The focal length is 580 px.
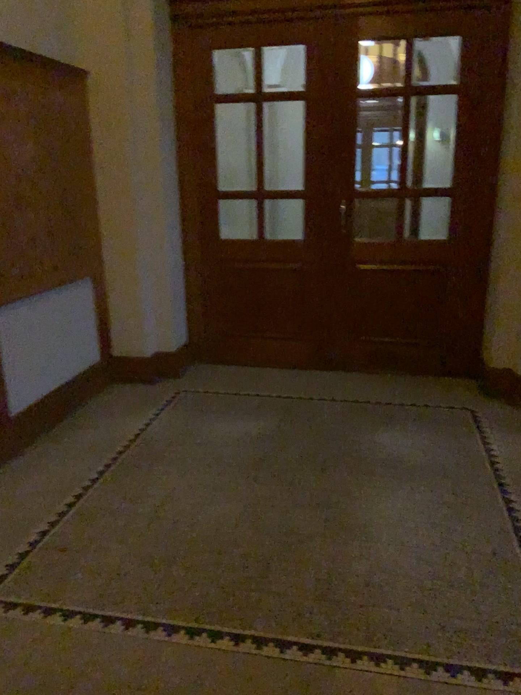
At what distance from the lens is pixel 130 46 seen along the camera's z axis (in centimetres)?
398

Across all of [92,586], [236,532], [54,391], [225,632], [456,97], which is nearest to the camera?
[225,632]

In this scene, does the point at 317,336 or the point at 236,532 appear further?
the point at 317,336

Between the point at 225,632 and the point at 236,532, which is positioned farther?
the point at 236,532

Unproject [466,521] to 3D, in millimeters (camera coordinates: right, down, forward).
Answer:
(953, 833, 2666)

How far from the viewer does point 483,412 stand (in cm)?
389

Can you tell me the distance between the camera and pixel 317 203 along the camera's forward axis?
4.48 metres

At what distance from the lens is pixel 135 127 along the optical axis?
4105 mm

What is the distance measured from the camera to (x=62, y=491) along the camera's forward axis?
2959 millimetres

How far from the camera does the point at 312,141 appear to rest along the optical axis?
4363mm

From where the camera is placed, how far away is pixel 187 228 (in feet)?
15.3

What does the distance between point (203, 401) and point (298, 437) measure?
0.86 meters

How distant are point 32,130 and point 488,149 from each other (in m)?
3.03

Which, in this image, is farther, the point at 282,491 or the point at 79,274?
the point at 79,274

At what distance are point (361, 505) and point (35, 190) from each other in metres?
2.52

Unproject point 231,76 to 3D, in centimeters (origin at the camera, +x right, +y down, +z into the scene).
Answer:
(-22, -199, 437)

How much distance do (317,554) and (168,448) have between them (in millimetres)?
1287

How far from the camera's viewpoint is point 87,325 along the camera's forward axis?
13.5ft

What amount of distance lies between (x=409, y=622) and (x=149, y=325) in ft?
9.98

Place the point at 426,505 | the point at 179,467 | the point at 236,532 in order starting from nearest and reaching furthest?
the point at 236,532
the point at 426,505
the point at 179,467

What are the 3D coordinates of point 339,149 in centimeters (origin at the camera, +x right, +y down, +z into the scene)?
(60, -142, 433)

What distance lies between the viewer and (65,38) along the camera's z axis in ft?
12.2

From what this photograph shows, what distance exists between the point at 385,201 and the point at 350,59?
1.03m
